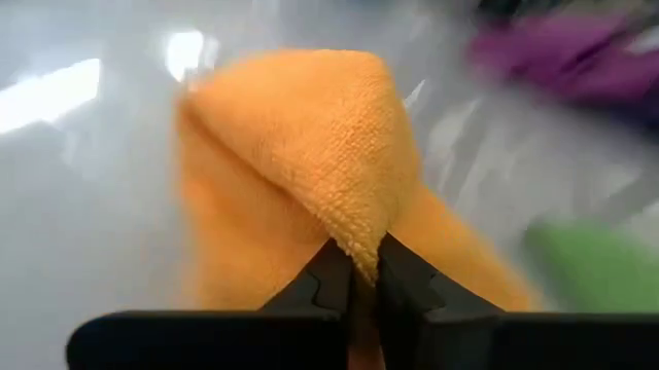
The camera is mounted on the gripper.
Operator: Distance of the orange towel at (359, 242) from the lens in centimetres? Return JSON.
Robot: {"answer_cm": 9.4}
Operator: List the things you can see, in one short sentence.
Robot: I can see an orange cloth, black gripper fingers, a purple item, a green item and a shiny pale surface.
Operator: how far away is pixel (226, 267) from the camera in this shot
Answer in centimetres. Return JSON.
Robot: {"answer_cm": 16.1}
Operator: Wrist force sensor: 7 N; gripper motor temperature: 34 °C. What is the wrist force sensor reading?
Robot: The wrist force sensor reads 7 N.
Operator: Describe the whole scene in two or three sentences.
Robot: A black gripper is pinching an orange cloth over a shiny, pale grey surface. Blurry purple and green items lie off to the right. Bright reflections show on the surface at the upper left.
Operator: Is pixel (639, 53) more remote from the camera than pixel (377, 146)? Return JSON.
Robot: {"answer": true}
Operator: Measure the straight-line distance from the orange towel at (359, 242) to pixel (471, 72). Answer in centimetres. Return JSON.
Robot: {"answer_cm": 40.0}
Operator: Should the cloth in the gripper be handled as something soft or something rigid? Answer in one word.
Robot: Soft
